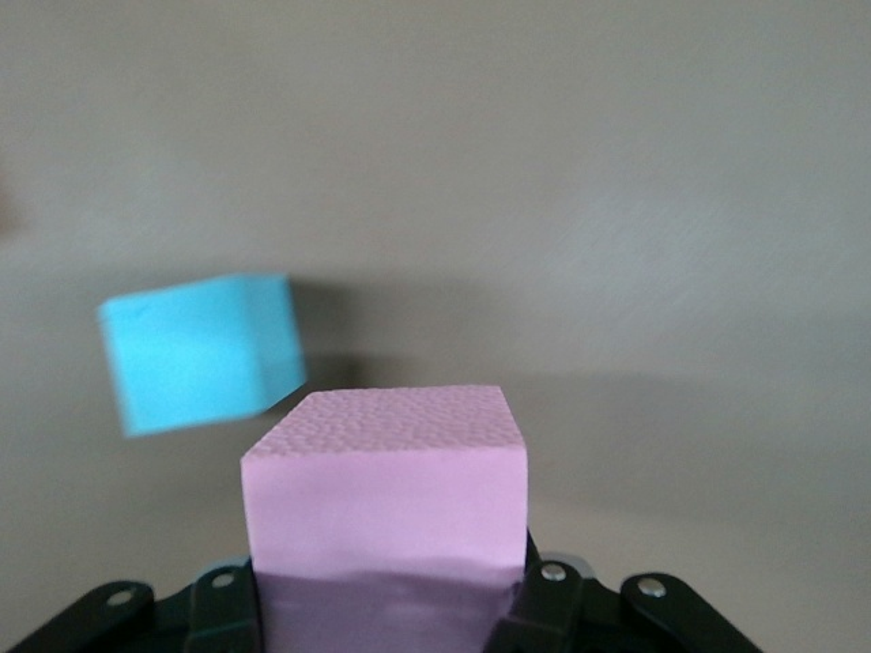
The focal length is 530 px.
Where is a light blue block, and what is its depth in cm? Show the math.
Pixel: (204, 353)
Edge pixels: (111, 370), (297, 334)
Size in the image = √((297 − 111)² + (370 − 334)²) = 189 px
Real size ≈ 8.5 cm
Distance from the camera = focal length × real size ÷ size in the image = 530 × 8.5 ÷ 189 = 23.8 cm
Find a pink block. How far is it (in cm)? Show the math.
Pixel: (385, 495)
Edge pixels: (247, 519), (526, 519)
Size in the image = 526 − 247 = 279 px
Real size ≈ 6.0 cm
Distance from the camera = focal length × real size ÷ size in the image = 530 × 6.0 ÷ 279 = 11.4 cm
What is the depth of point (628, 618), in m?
0.104
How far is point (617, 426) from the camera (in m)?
0.272
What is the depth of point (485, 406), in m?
0.147
